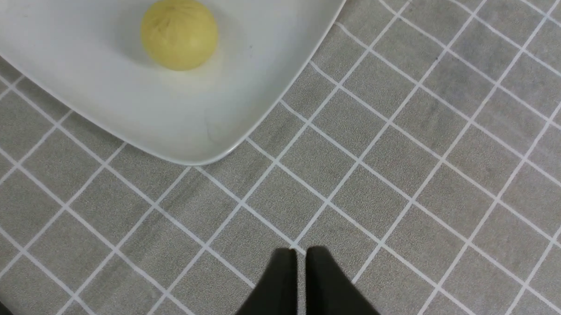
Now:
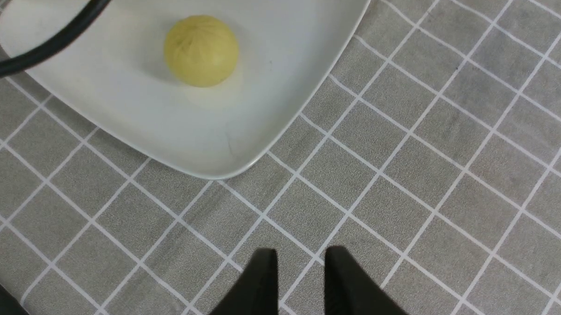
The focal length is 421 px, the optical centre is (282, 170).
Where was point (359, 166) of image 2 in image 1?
[339, 154]
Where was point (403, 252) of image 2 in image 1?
[380, 239]
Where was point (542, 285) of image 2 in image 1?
[515, 273]
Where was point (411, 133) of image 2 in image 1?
[390, 122]
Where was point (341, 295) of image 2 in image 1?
on the gripper
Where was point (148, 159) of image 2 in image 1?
[123, 143]
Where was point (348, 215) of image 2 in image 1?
[327, 203]
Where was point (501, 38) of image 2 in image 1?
[480, 30]
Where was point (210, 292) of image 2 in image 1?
[186, 279]
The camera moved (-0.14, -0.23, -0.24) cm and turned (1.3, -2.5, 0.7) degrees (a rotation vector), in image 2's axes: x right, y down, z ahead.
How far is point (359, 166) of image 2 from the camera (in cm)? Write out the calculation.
Match in image 1: (339, 154)
Lens distortion: small
Without the rotation = (339, 154) rotated by (-1.3, 2.5, -0.7) degrees = (358, 163)
Shift in y = 163 - 166 = -3 px, too small to triangulate
Depth by eye: about 32.3 cm
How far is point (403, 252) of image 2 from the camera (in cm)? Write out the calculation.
Match in image 1: (380, 239)
Lens distortion: small
Without the rotation = (380, 239) rotated by (-1.3, 2.5, -0.7) degrees = (401, 248)
Shift in y = 248 - 252 = -4 px, too small to triangulate
Depth by eye: about 30.6 cm
